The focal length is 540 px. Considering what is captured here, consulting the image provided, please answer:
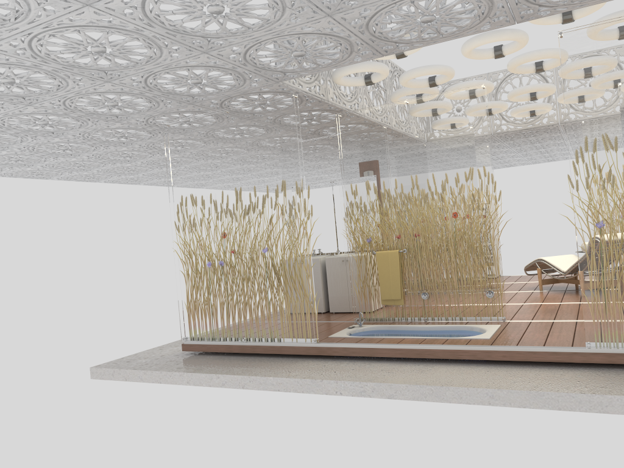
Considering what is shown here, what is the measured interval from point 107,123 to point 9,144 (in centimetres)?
185

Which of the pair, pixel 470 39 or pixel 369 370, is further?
pixel 470 39

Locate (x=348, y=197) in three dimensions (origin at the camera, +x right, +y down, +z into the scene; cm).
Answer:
(45, -46, 671)

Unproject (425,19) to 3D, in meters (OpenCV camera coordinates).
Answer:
(0.93, -1.75, 4.42)

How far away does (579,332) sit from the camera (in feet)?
16.6

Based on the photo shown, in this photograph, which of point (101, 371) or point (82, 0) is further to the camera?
point (101, 371)

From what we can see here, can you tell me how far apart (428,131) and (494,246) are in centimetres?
149

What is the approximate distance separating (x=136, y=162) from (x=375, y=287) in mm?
5823

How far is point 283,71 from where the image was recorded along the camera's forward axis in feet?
17.9

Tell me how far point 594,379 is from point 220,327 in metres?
3.77

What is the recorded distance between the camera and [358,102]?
308 inches

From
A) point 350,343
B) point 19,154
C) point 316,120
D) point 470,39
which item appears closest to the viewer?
point 350,343

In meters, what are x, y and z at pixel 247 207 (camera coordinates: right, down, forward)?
(-0.71, -0.29, 5.91)

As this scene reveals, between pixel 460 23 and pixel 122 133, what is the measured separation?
5008mm

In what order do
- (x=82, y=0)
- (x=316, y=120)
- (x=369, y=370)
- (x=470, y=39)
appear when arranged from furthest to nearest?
(x=316, y=120) → (x=470, y=39) → (x=369, y=370) → (x=82, y=0)

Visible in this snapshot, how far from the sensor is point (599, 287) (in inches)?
171

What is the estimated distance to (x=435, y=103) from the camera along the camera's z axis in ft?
20.2

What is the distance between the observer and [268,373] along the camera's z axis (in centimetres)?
520

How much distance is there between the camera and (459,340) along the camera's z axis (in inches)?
202

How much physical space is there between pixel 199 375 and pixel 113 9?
11.3 feet

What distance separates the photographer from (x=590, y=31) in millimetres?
4311

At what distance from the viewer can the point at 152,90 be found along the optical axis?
5708 millimetres

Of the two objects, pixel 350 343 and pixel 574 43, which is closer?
pixel 574 43
